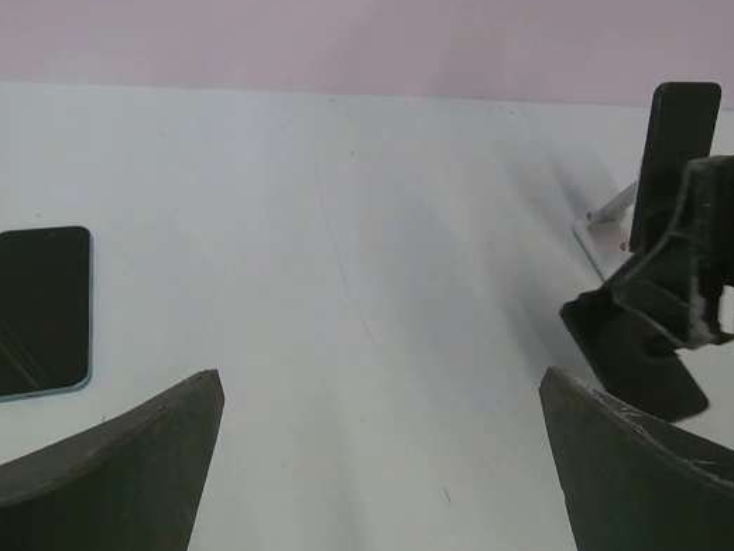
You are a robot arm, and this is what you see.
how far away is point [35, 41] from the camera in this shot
Roughly 54.0 cm

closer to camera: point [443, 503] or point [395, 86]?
Point [443, 503]

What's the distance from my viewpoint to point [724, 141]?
Roughly 74.2 cm

